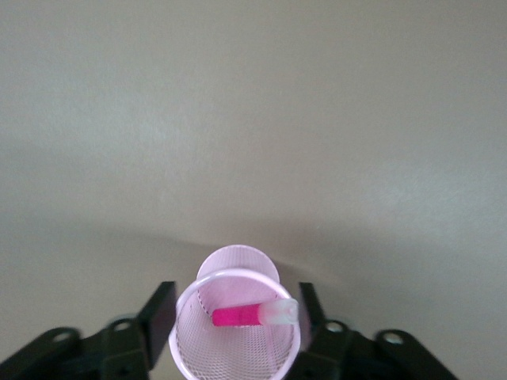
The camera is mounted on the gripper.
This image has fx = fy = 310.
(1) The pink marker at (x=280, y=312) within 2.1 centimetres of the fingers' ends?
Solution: no
